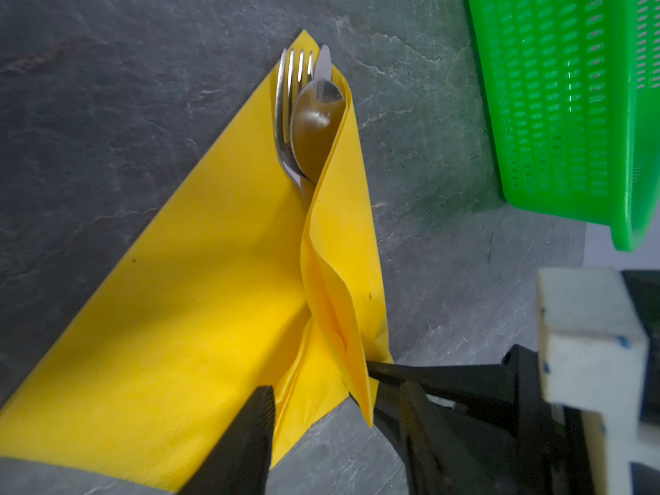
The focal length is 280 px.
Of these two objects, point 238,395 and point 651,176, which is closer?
point 238,395

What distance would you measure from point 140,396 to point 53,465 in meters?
0.03

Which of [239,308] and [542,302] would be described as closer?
[542,302]

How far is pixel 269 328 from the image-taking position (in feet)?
0.49

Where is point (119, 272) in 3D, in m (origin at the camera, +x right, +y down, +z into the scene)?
(-0.083, 0.009, 0.110)

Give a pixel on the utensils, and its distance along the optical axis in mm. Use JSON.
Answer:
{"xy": [304, 116], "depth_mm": 137}

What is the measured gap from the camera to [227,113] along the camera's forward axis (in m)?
0.13

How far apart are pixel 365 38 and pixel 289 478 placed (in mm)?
251

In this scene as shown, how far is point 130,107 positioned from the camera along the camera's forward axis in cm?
10.7

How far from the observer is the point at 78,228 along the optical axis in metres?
0.10

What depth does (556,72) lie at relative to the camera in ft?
0.62

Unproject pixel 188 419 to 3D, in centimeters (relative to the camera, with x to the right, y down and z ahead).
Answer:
(-6.5, 7.4, 12.9)

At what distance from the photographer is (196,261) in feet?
0.41

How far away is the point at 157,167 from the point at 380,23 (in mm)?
156

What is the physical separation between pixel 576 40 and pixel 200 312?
267mm

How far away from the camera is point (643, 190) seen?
268mm

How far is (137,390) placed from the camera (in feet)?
0.38

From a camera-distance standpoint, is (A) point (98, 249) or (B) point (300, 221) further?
(B) point (300, 221)
